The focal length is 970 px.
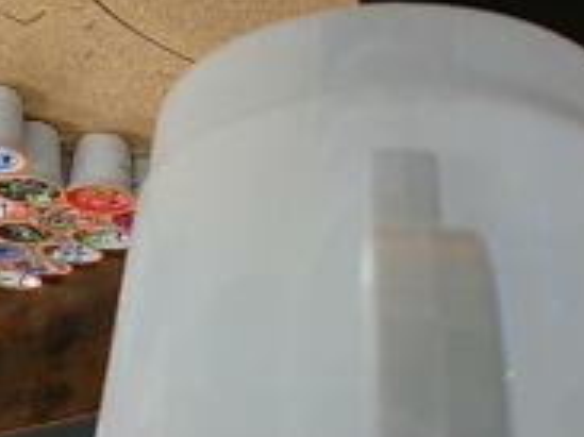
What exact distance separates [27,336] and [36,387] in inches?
2.19

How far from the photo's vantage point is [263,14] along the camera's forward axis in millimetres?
535

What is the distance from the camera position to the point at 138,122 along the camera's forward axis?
2.164 feet

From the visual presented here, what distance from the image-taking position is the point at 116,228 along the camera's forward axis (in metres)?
0.723

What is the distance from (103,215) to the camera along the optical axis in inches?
27.42

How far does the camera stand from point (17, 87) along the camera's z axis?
616 millimetres

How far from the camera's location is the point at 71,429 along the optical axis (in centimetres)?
96.3

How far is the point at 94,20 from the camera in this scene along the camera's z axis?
543 millimetres

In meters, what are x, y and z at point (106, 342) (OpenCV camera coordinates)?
(-0.143, 0.096, 0.755)

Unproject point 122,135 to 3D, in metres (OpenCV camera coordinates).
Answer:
(-0.117, -0.057, 0.678)

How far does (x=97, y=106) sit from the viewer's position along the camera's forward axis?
638 millimetres

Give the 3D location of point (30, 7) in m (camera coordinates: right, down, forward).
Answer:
(-0.140, -0.113, 0.534)

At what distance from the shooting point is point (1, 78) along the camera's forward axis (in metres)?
0.605
